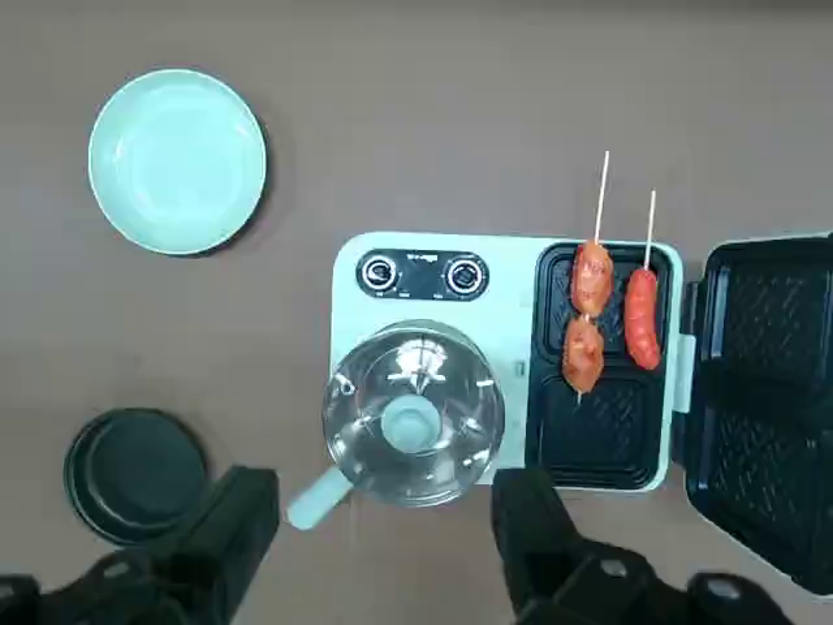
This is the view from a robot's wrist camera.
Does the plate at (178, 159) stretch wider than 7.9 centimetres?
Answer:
yes
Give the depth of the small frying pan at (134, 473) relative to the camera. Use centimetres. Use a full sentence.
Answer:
Relative to the camera, the small frying pan at (134, 473) sits at a depth of 58.7 centimetres.
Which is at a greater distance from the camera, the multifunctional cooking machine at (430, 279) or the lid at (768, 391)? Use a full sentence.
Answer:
Out of the multifunctional cooking machine at (430, 279) and the lid at (768, 391), the one further from the camera is the multifunctional cooking machine.
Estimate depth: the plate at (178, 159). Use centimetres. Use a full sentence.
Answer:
The range from the camera to the plate at (178, 159) is 55.8 centimetres.
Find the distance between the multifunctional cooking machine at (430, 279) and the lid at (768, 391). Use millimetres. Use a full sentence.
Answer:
The multifunctional cooking machine at (430, 279) and the lid at (768, 391) are 308 millimetres apart.
